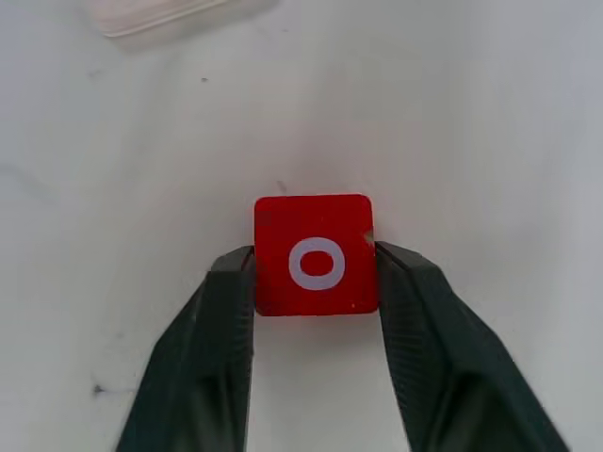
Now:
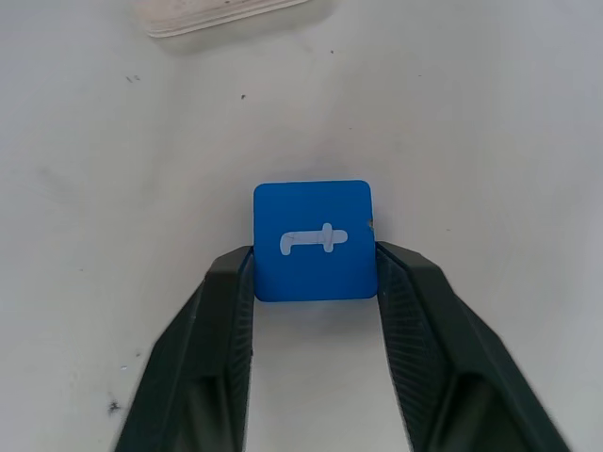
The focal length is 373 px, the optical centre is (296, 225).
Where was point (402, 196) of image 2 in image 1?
[359, 167]
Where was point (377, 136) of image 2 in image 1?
[329, 111]
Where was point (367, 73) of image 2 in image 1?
[316, 52]
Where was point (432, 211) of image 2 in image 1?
[390, 178]
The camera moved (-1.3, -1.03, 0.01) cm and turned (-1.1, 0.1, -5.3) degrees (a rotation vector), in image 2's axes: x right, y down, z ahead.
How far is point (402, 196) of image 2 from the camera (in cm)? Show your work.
In image 1: (359, 167)
Lens distortion: small
Corrected for the turn = (359, 167) rotated by (1.1, -0.1, 5.3) degrees = (364, 166)
Disparity in x = 364 − 402 = -38 px
Pixels from centre = 364 − 296 = 68 px
Depth = (focal length × move right − pixels from centre × move ahead) ÷ disparity = (373 × (-1.3) − 68 × 0.01) ÷ (-38) = (-484.9 − 0.68) ÷ (-38) = -485.58 ÷ (-38) = 12.8 cm
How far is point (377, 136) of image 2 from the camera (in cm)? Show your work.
In image 1: (329, 111)
Lens distortion: small
Corrected for the turn = (329, 111) rotated by (1.1, -0.1, 5.3) degrees = (339, 107)
Disparity in x = 339 − 377 = -38 px
Pixels from centre = 339 − 296 = 43 px
Depth = (focal length × move right − pixels from centre × move ahead) ÷ disparity = (373 × (-1.3) − 43 × 0.01) ÷ (-38) = (-484.9 − 0.43) ÷ (-38) = -485.33 ÷ (-38) = 12.8 cm
